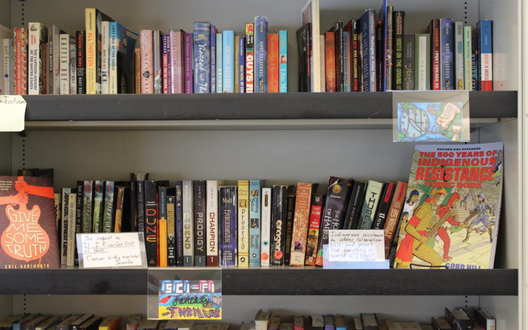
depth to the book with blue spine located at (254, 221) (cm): 123.8
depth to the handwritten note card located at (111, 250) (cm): 115.6
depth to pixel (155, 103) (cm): 110.7
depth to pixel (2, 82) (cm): 124.6
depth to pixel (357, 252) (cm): 115.1
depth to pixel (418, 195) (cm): 121.8
